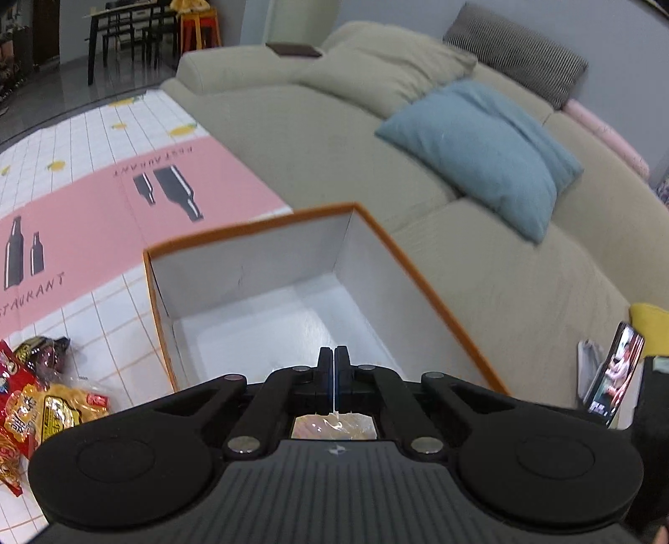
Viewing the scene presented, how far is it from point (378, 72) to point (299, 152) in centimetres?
41.4

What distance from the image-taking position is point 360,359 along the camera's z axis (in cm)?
32.3

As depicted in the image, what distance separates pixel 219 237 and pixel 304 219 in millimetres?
83

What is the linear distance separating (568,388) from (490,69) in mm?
936

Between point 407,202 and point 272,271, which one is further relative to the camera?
point 407,202

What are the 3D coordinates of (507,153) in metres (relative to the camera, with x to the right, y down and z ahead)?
(0.350, -0.257, 0.531)

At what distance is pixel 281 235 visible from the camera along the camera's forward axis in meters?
0.294

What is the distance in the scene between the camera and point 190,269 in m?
0.259

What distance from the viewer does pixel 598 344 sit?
0.390 meters

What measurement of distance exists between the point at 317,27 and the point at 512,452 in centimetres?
299.8

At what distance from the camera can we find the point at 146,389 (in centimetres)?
24.6

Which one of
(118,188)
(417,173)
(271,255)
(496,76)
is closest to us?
(271,255)

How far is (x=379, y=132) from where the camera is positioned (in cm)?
64.7

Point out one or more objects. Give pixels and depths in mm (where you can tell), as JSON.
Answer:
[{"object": "phone", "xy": [615, 373]}, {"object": "clear snack bag", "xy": [335, 427]}, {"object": "beige sofa", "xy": [335, 126], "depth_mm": 665}, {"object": "blue cushion", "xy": [494, 151], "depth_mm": 533}]

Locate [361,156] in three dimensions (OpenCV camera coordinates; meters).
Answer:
(0.051, -0.246, 0.592)

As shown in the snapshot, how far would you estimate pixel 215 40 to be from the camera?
6.210ft

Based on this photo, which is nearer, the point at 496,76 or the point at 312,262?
the point at 312,262

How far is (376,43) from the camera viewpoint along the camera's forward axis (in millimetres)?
761
